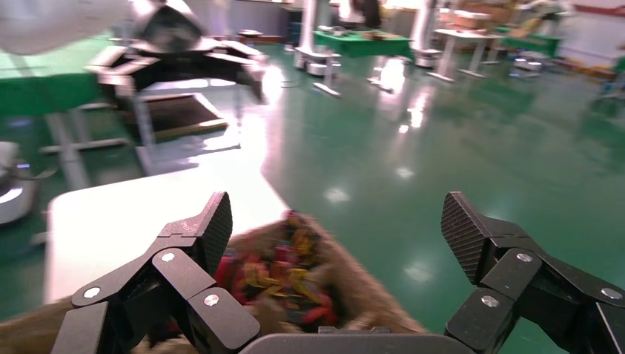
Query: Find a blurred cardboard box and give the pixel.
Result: (295, 289)
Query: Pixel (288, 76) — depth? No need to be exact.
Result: about 4.4 metres
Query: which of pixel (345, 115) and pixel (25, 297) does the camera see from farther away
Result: pixel (345, 115)
